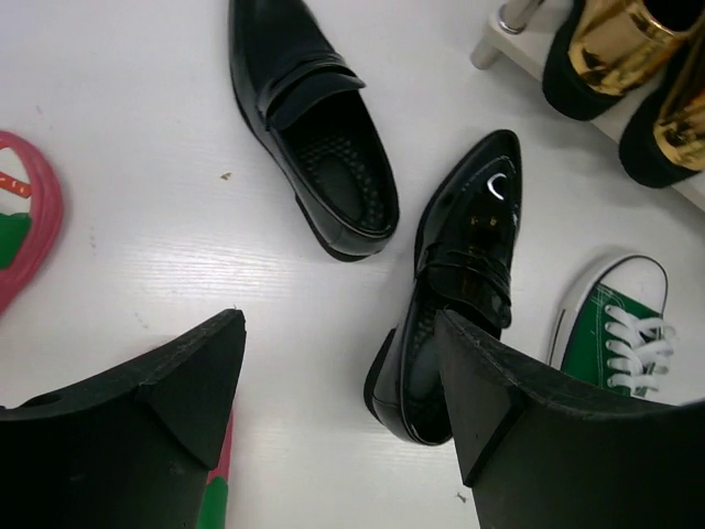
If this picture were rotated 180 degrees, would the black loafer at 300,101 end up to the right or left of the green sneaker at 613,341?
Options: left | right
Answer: right
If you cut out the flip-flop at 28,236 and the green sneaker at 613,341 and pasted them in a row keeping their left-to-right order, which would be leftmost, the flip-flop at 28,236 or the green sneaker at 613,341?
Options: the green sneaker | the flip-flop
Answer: the flip-flop
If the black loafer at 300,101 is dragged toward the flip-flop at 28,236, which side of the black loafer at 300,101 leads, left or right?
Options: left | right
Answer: left
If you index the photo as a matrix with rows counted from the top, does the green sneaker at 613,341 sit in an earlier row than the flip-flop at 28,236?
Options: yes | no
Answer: no
